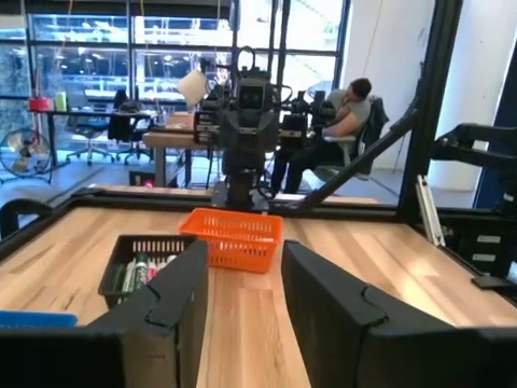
[request] Determine the left-right offset of the black bin at (156, 246) from the fingertips.
[reply] For the black bin at (156, 246): 9.6 cm left.
[request] Along the approach vector, what's the offset from the TCP to the black bin at (156, 246)?
[reply] 35.3 cm ahead.
